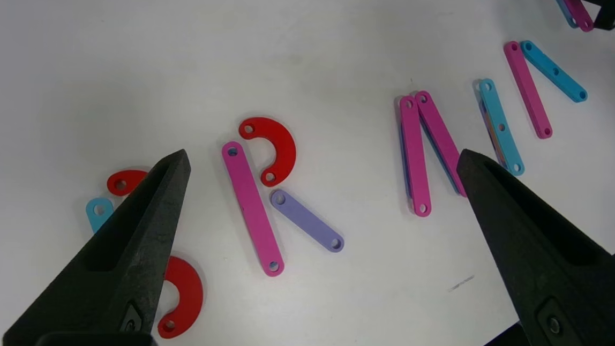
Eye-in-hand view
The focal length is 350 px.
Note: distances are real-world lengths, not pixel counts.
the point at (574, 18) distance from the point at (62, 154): 62 cm.
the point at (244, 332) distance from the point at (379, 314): 14 cm.
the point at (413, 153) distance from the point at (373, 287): 15 cm.
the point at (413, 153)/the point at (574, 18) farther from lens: The point at (574, 18).
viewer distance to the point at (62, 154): 29 cm.
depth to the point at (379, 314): 35 cm.
